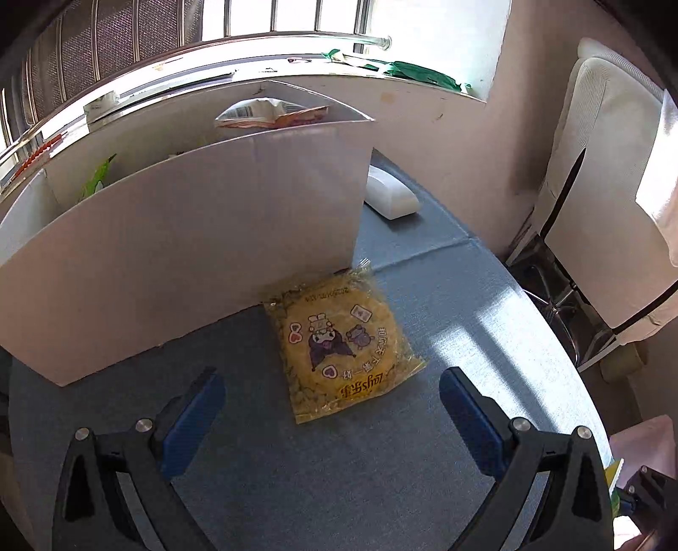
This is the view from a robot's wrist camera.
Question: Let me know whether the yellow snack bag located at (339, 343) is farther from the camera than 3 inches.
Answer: yes

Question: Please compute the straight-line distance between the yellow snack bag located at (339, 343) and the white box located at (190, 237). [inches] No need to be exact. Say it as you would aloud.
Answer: four inches

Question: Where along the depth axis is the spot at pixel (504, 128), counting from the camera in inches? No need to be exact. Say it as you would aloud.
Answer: eighteen inches

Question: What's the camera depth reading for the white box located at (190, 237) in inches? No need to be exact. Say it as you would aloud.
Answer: four inches

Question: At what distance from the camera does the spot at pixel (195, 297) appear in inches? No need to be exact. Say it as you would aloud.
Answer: six inches

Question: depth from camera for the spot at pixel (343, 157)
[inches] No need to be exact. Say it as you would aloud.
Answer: five inches

